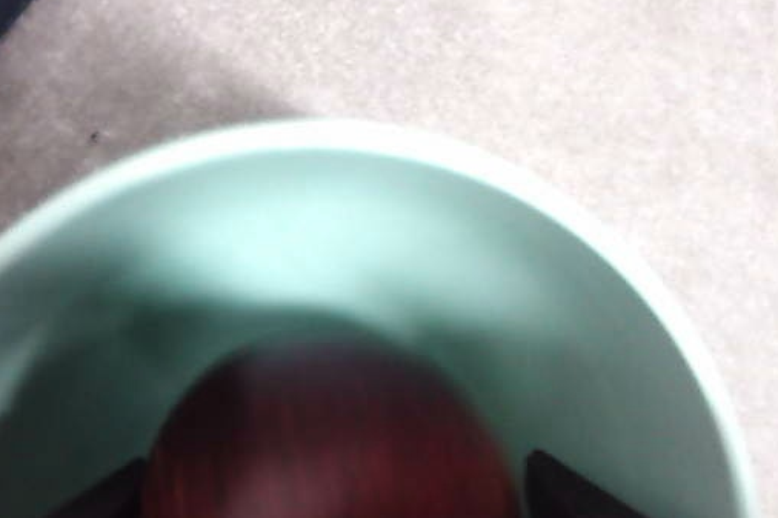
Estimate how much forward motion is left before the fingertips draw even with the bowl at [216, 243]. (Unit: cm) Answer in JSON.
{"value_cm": 2.2}

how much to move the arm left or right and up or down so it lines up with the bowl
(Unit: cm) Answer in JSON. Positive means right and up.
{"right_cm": -2.5, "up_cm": 3.6}

